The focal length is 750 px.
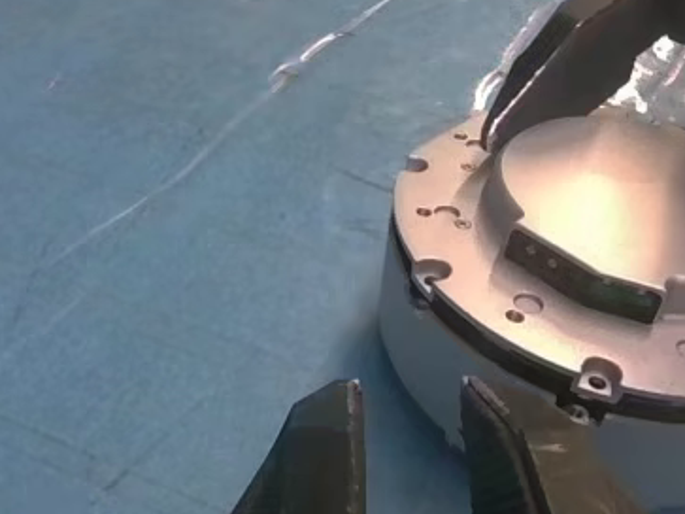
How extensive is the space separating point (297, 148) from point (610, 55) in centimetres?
9.4

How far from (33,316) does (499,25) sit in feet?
0.69

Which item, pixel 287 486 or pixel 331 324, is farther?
pixel 331 324

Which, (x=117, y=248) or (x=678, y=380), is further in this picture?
(x=117, y=248)

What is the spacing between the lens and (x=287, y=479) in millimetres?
72

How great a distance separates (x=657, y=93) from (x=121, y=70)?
0.18m

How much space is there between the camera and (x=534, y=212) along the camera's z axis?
0.453ft

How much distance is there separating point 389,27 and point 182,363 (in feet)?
0.58

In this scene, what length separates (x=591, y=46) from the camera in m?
0.17

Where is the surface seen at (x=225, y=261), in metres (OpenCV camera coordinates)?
(-0.030, 0.001, 0.191)

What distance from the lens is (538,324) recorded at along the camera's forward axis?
0.412 ft

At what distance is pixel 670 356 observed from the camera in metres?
0.12

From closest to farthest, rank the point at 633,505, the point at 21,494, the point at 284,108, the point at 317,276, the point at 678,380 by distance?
the point at 633,505
the point at 678,380
the point at 21,494
the point at 317,276
the point at 284,108

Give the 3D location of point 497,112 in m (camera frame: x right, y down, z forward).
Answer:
(0.033, -0.030, 0.162)

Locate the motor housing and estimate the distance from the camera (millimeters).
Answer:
[650, 452], 122 millimeters

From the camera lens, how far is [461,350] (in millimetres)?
131

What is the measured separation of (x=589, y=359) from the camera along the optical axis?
12.0 centimetres

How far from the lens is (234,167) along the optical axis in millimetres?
221
